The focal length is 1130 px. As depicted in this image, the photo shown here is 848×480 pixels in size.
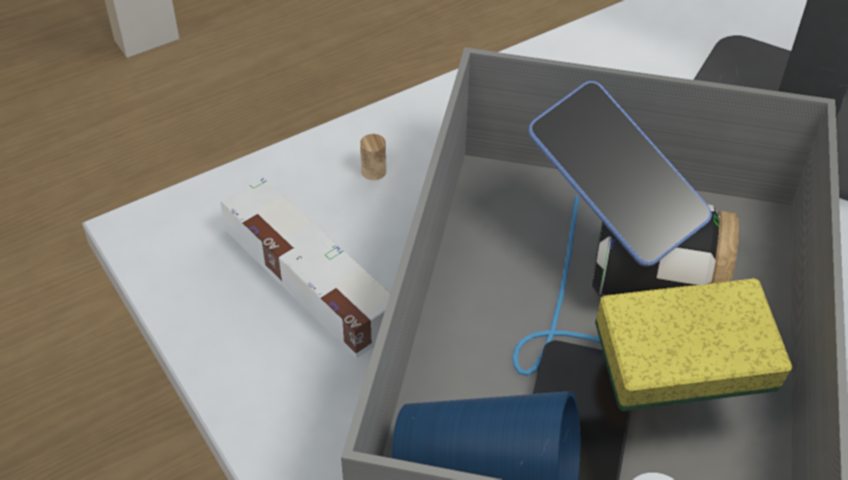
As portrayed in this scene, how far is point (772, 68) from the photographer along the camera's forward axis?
3.609 ft

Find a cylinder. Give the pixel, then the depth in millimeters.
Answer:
(373, 156), 985 millimeters

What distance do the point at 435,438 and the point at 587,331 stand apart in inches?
7.72

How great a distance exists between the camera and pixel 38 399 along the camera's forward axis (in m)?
1.811

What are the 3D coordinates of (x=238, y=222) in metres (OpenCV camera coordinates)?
(-0.152, -0.014, 0.929)

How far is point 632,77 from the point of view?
0.922 meters

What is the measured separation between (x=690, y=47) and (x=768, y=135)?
0.746 feet

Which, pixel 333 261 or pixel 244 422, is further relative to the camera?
pixel 333 261

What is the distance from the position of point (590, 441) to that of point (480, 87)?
12.64 inches

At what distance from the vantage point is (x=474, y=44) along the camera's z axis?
95.40 inches

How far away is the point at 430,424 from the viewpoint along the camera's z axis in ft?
2.483

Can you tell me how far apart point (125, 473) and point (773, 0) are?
115.1cm

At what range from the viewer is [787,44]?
1141 millimetres

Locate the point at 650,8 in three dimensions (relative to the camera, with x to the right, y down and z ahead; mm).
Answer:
(235, -241, 1179)

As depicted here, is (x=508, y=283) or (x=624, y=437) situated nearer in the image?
(x=624, y=437)

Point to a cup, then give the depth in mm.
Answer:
(494, 436), 735 mm

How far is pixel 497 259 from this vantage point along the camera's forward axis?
942mm

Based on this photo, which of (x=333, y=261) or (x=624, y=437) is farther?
(x=333, y=261)

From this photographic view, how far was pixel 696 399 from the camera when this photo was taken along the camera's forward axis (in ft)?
2.508
